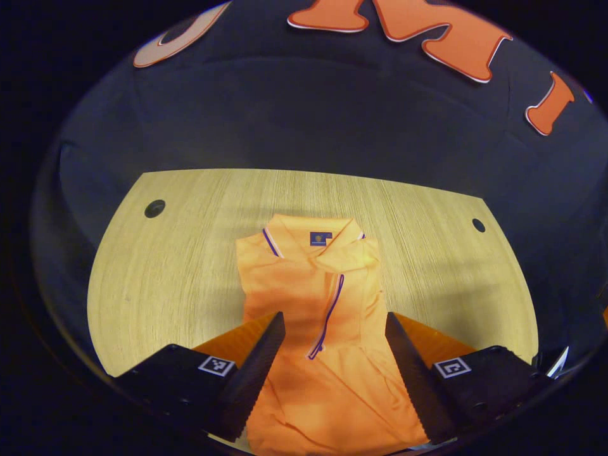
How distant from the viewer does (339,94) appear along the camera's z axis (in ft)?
0.918

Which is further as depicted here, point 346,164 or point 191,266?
point 346,164

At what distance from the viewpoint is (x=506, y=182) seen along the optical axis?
387 mm

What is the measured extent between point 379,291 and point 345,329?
0.093 meters

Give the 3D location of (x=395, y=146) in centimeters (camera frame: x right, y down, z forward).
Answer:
(19.1, -20.4, 37.5)

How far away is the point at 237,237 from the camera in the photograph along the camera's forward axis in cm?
36.6

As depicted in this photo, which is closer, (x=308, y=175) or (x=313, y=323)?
(x=313, y=323)

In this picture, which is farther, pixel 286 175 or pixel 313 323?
pixel 286 175

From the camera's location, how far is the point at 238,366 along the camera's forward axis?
7.3 cm

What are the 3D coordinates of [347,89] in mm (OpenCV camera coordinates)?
(61, -272, 266)

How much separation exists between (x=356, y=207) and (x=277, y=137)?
248 millimetres

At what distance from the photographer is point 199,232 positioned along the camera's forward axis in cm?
36.7

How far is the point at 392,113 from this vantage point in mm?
296

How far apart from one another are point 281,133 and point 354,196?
230 millimetres

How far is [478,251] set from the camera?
0.365 m

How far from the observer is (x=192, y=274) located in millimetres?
311

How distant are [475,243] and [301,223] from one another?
0.447 m

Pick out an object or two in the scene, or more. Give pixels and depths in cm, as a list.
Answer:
- wooden table [183, 253]: 33.4 cm
- orange polo shirt [323, 316]: 27.3 cm
